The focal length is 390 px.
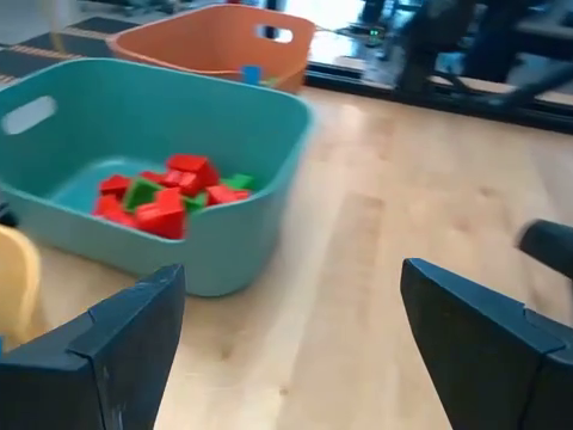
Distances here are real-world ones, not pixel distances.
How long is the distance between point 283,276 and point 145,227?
0.425 ft

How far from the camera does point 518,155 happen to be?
22.29 inches

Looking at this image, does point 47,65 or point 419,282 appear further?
point 47,65

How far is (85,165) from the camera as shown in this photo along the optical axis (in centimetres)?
43.2

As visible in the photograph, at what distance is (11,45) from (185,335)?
11.737 ft

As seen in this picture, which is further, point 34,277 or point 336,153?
point 336,153

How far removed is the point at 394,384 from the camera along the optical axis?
0.937 feet

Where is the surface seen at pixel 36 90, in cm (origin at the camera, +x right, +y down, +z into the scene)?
(-24.5, -12.3, 35.8)

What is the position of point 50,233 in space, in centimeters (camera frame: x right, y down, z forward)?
(-21.0, 1.6, 32.5)

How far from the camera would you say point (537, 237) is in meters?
0.28

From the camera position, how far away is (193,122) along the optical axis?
1.358 feet

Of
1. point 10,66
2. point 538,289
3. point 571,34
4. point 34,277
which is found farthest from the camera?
point 10,66

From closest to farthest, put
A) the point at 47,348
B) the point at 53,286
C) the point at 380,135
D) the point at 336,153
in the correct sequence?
the point at 47,348, the point at 53,286, the point at 336,153, the point at 380,135

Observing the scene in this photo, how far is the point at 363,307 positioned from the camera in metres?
0.34

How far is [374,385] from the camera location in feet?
0.93

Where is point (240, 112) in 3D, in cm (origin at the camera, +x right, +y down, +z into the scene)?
(-4.7, -10.4, 39.2)

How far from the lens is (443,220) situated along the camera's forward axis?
44.0 centimetres

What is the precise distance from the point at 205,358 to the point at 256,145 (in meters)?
0.22

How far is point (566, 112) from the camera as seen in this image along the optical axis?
651mm

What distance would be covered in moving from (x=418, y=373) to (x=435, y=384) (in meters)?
0.23

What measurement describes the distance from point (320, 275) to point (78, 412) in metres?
0.31

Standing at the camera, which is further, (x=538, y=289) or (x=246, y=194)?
(x=538, y=289)

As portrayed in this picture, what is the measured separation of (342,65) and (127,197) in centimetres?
51.2
